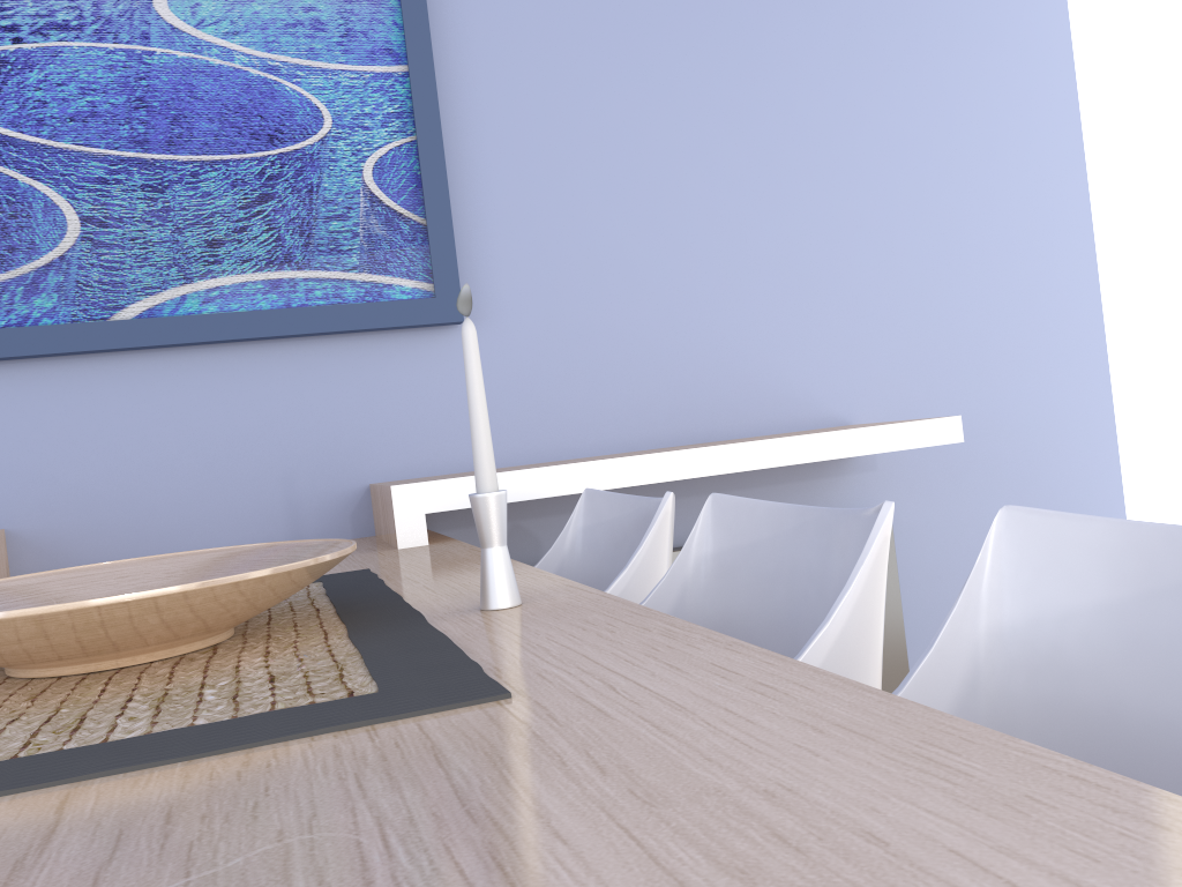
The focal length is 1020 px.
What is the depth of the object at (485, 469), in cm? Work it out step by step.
Endpoints: (468, 285), (501, 608)
Actual size ≈ 34.7 cm
Apparent size = √((501 − 468)² + (608 − 285)²) = 325 px
Depth = focal length × actual size / apparent size = 1020 × 34.7 / 325 = 108.9 cm
